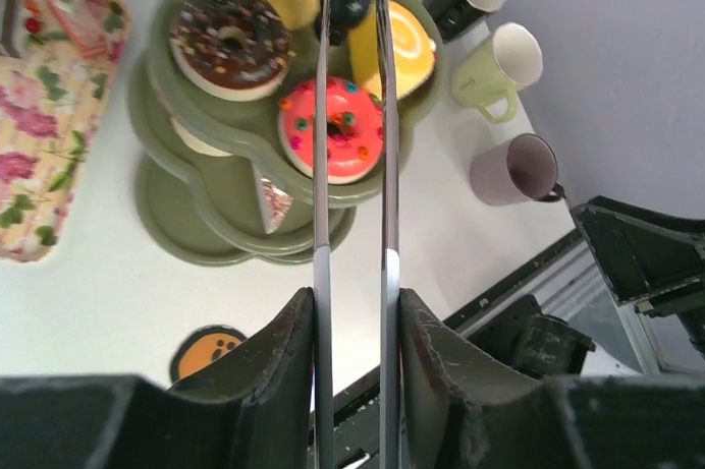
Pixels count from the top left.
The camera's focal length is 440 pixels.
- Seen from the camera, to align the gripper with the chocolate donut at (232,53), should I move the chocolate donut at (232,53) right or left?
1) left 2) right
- 2
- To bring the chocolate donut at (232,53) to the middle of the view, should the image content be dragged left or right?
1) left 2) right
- 2
